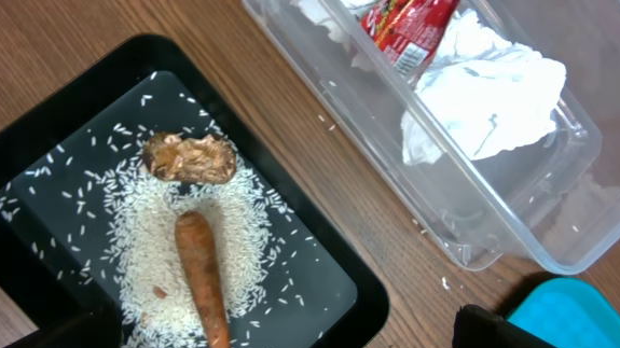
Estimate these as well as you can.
Sideways and up-down adjustment to point the claw at the red wrapper? Answer in centimetres. Format: JSON Use signs: + is right and down. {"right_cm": 9.3, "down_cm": -7.4}
Figure out the distance from the fingertips to the carrot located at (195, 244). Answer in centimetres. Format: JSON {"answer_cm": 15.9}
How big is the gap between the gripper tips and the black tray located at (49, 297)? Answer in centimetres. Format: JSON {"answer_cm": 22.5}
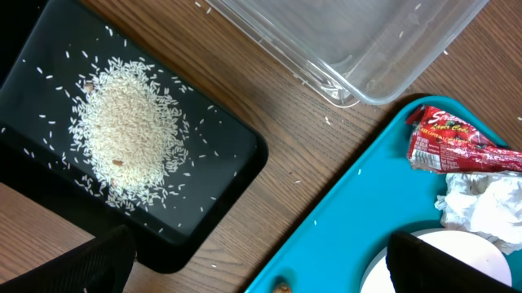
Sideways and up-down adjustment to point the claw at the shallow black rectangular tray located at (69, 31)? Answer in centimetres. Format: JSON Use signs: + is right and down. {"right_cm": -18.7, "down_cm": -6.2}
Figure out the distance from the fingertips to the red snack wrapper. Answer in centimetres. Format: JSON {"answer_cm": 27.3}
How big is the gap between the gripper tips and the teal tray located at (378, 203)? Answer in centimetres. Format: JSON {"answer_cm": 25.8}
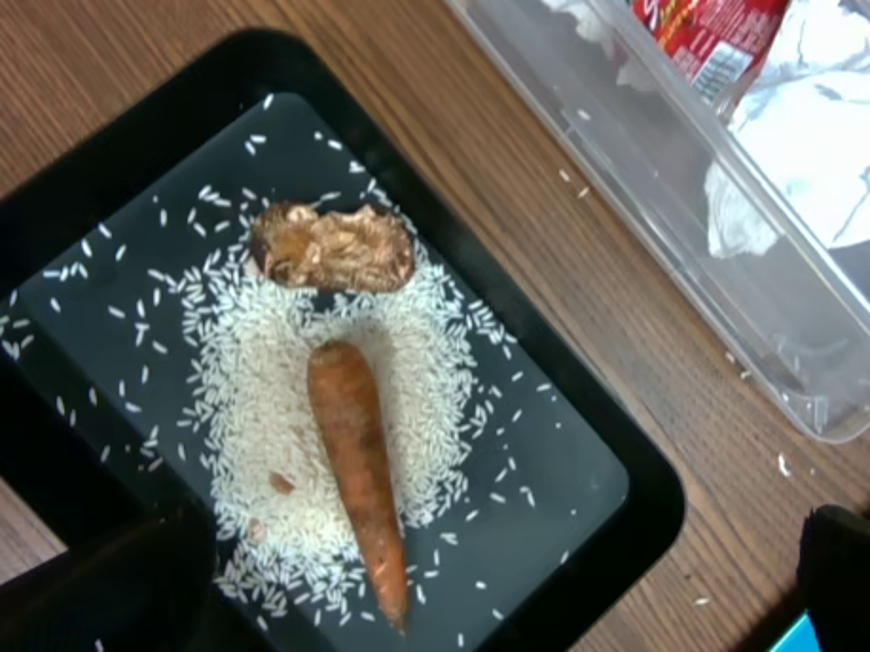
Sideways and up-down adjustment to point the claw at the shallow black rectangular tray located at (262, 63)? Answer in centimetres. Format: JSON Positive means right and down. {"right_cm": -10.4, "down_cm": -5.3}
Figure out the distance from the fingertips to the red snack wrapper. Answer in centimetres. Format: JSON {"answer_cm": 27.0}
How big is the gap between the gripper tips and the carrot? Answer in centimetres. Format: JSON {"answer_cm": 16.1}
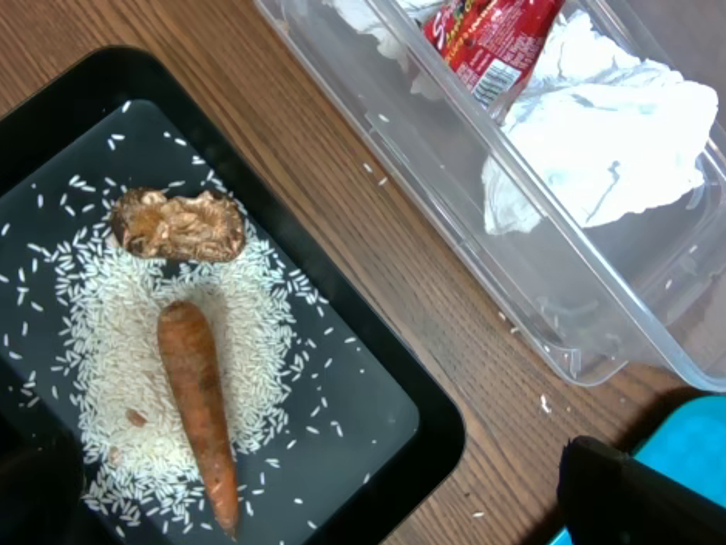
Sideways and up-down adjustment to point the claw at the black tray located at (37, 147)? Answer in centimetres. Format: JSON Positive means right and down. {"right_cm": -14.7, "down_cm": -2.1}
Figure out the distance from the fingertips to the red wrapper. Answer in centimetres. Format: JSON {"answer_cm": 27.3}
How big is the gap between the gripper tips and the carrot? Answer in centimetres. Format: JSON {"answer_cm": 15.9}
